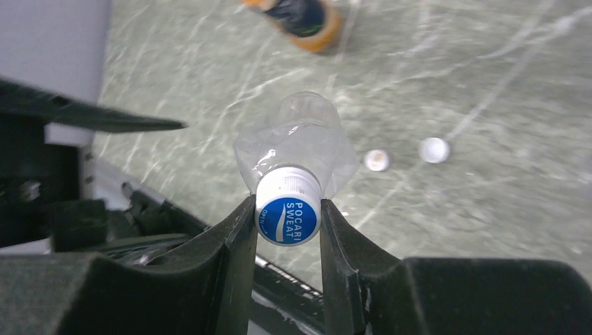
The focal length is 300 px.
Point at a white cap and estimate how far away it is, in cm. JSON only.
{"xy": [288, 192], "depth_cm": 12.6}
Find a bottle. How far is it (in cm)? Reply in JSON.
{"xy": [307, 19], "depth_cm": 33.6}
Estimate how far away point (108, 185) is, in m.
0.67
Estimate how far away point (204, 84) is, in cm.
52.9
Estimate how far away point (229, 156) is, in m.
0.52
